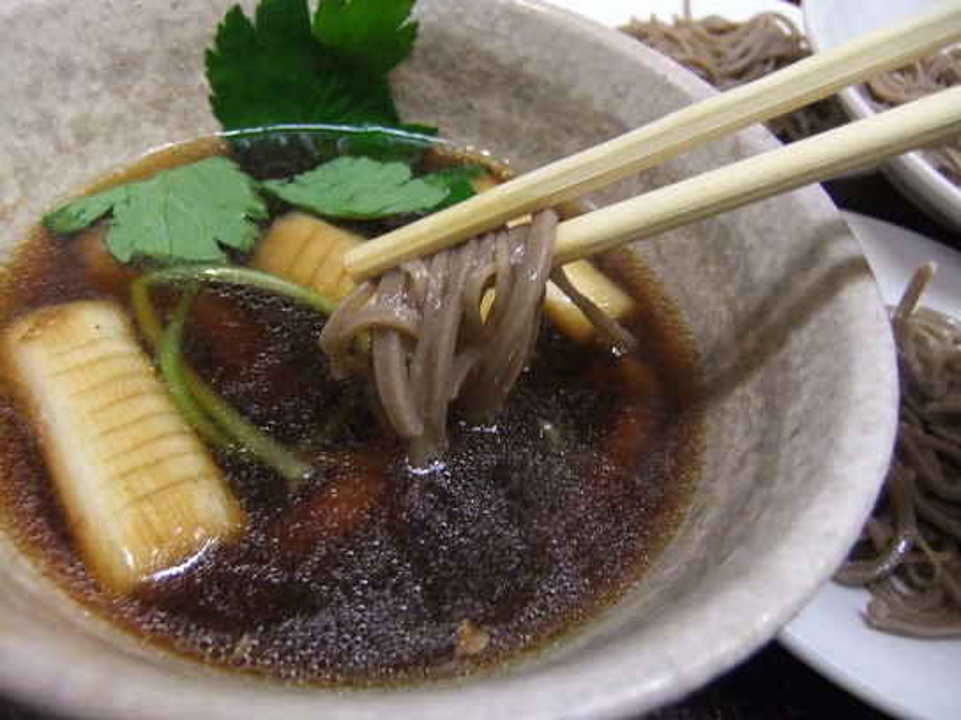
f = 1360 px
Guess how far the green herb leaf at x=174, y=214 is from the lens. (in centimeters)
Roughly 22.6 centimeters.
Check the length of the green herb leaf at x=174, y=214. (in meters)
About 0.037 meters.
